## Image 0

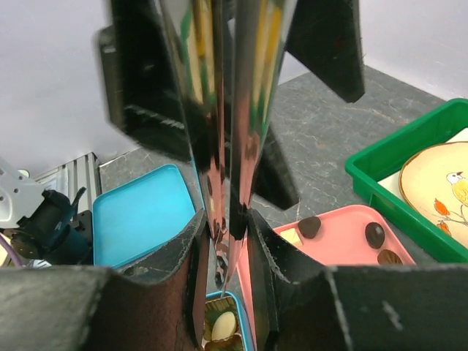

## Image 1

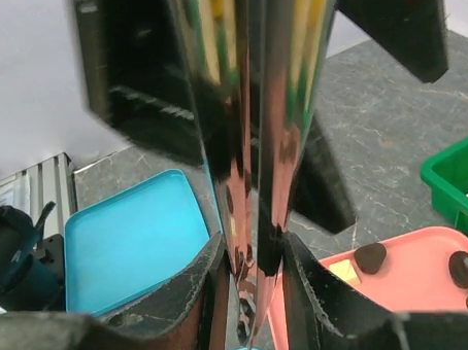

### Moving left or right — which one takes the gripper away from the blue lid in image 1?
right

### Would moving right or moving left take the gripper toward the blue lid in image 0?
left

